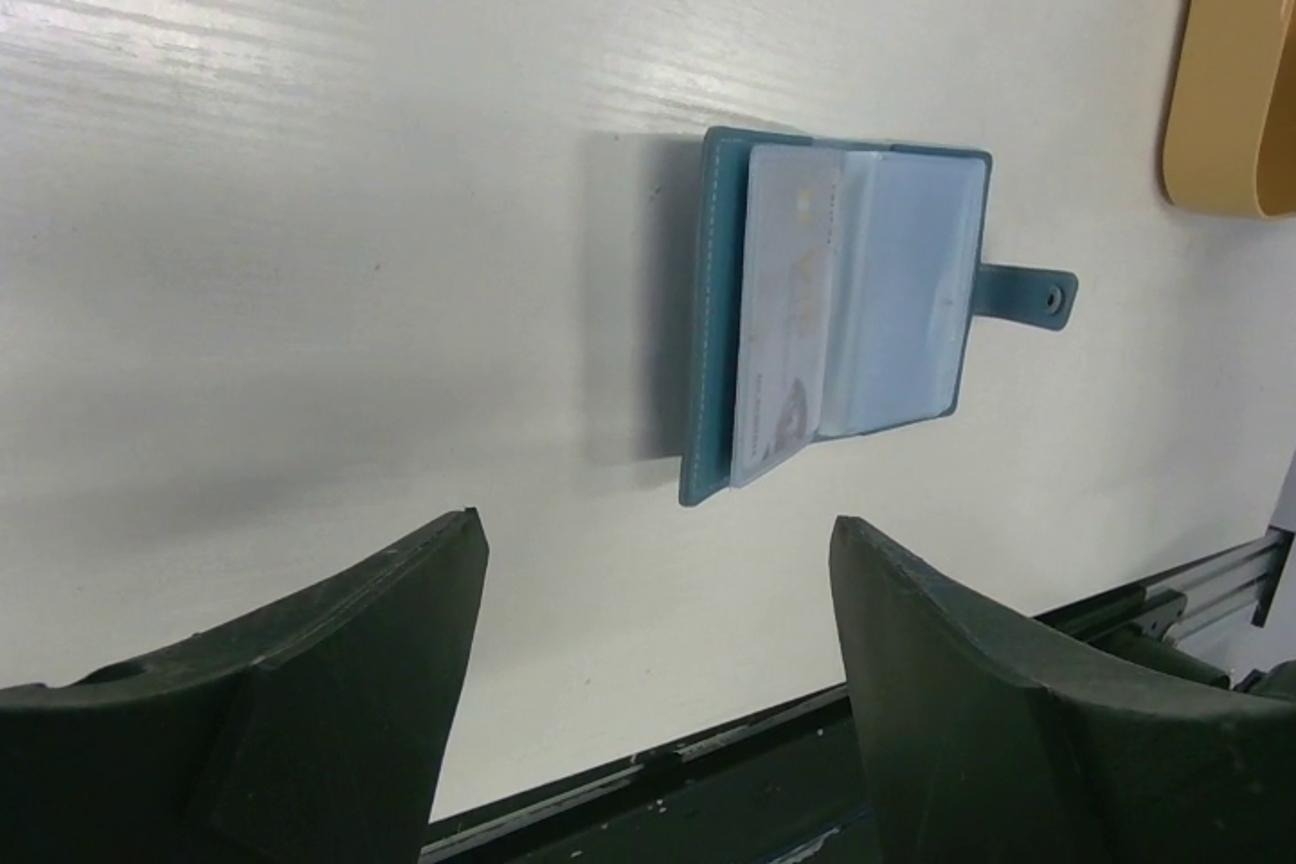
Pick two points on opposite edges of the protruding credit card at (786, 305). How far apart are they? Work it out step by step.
True span ≈ 9.2 cm
Edges: (777, 464), (796, 146)
Span in the image = √((796 - 777)² + (464 - 146)²) = 319 px
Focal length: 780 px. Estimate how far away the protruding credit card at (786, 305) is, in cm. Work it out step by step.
Depth = focal length × true span / span in the image = 780 × 9.2 / 319 = 22.5 cm
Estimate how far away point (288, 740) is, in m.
0.077
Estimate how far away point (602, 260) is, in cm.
21.6
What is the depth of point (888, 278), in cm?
27.1
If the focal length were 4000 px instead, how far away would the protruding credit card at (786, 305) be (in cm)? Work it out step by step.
Depth = focal length × true span / span in the image = 4000 × 9.2 / 319 = 115.4 cm
